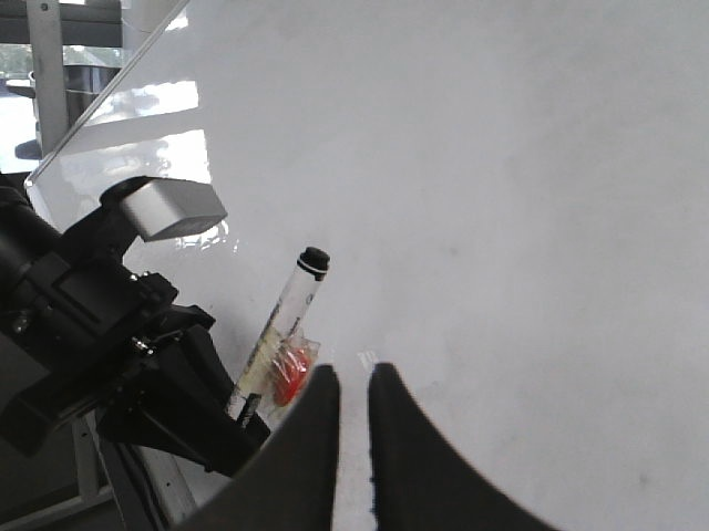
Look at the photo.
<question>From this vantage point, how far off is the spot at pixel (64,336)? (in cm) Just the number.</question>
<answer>25.8</answer>
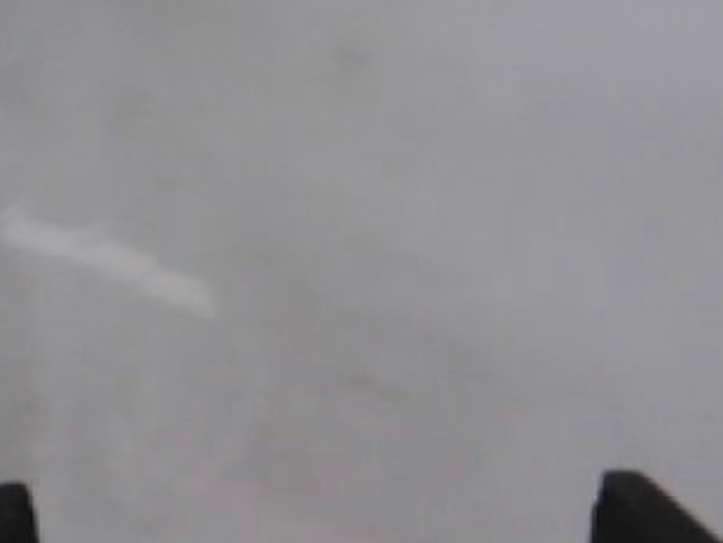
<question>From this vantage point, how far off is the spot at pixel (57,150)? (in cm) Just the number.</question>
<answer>30.9</answer>
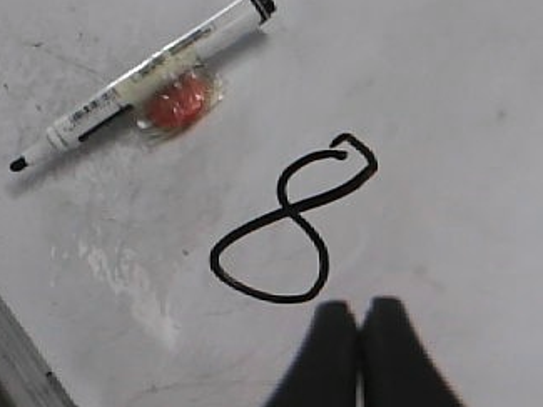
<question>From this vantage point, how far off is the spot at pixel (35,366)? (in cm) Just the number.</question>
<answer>35.1</answer>
